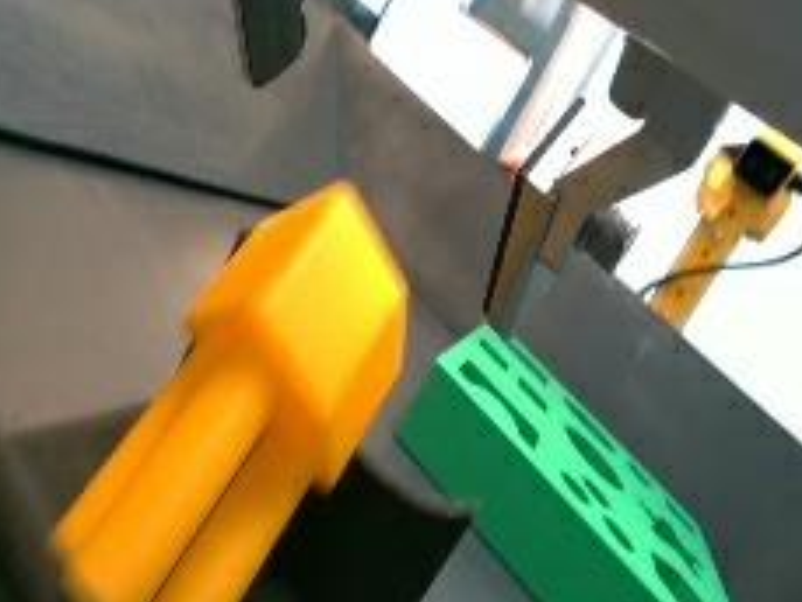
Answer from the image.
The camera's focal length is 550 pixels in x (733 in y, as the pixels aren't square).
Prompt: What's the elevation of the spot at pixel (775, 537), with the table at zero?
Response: ~8.2 cm.

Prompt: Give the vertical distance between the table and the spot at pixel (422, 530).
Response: ~5.9 cm.

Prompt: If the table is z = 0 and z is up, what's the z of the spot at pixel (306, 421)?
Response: ~7.6 cm.

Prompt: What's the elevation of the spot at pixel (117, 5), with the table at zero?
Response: ~6.5 cm.

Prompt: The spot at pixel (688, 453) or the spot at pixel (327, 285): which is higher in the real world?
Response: The spot at pixel (327, 285).

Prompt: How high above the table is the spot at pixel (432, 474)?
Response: ~0.0 cm.

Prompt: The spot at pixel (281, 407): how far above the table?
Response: ~7.4 cm.

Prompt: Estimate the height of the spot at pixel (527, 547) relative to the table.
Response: ~1.6 cm.

